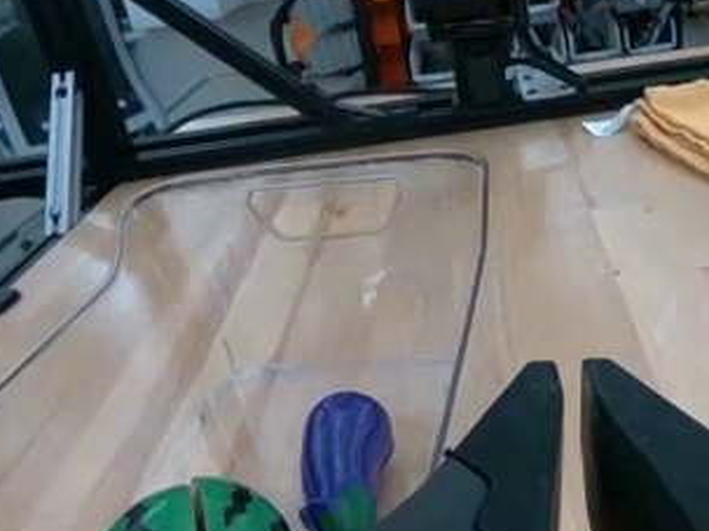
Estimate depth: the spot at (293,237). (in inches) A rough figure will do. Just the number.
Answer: 20
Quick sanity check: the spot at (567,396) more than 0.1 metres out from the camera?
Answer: yep
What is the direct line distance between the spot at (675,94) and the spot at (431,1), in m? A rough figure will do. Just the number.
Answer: 0.20
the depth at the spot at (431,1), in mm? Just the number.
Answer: 590
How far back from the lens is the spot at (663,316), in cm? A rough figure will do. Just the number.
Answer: 34
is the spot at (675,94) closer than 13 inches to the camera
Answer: nope
